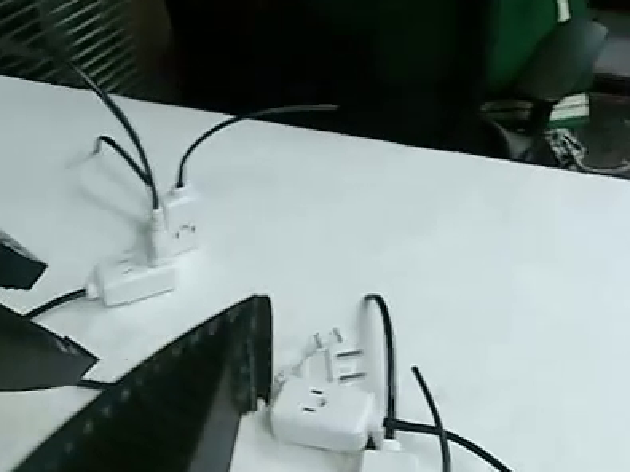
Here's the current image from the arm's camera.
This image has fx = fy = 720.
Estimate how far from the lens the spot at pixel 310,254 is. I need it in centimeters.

46.5 centimeters

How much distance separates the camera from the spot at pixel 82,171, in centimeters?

54.5 centimeters

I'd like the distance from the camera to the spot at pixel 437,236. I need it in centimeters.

47.7 centimeters

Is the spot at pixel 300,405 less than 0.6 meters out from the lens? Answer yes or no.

yes

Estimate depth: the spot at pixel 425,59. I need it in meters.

0.700 meters

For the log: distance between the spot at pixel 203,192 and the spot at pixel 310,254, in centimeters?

10.3 centimeters

